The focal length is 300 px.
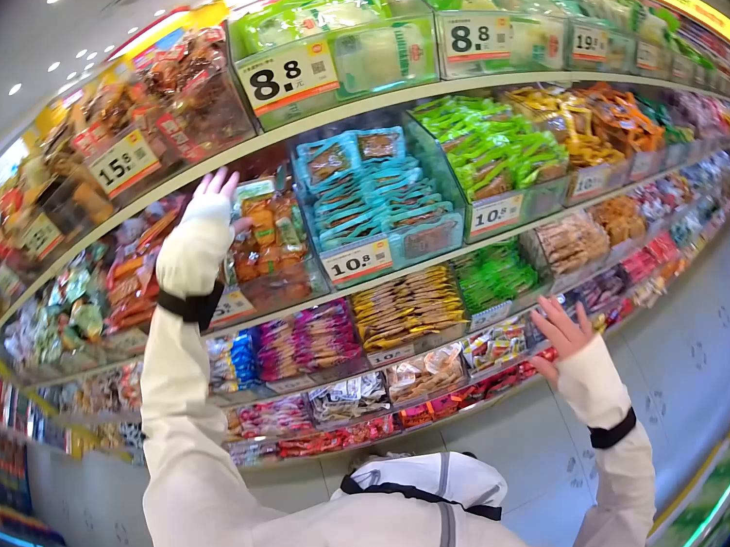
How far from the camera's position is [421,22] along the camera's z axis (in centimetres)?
22.4

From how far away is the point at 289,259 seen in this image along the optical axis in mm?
400

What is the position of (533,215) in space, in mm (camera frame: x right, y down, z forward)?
(285, -97, 443)

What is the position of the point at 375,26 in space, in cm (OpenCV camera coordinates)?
(1.2, -24.4, 22.1)

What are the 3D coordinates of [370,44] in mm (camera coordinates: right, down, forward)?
(6, -227, 233)

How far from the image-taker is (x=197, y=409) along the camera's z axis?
27.3 centimetres

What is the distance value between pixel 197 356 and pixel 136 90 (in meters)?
0.317

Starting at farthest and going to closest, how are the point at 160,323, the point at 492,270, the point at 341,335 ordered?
the point at 492,270, the point at 341,335, the point at 160,323

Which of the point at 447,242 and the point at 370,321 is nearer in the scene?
the point at 447,242

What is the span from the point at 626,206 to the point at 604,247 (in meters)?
0.209

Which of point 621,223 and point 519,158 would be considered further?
point 621,223

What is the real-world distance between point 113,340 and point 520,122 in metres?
0.825

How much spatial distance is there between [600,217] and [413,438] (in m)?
1.179

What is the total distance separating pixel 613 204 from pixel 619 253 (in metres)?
0.136

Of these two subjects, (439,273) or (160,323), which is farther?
(439,273)

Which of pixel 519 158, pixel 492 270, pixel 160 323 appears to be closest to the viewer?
pixel 160 323

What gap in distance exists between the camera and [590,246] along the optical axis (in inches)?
21.50

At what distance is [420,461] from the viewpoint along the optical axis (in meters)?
0.497

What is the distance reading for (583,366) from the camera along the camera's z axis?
25.1 cm

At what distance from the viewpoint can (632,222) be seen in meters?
0.566

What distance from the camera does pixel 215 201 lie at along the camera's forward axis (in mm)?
324

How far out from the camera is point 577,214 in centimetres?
61.8

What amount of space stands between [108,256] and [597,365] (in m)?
0.819
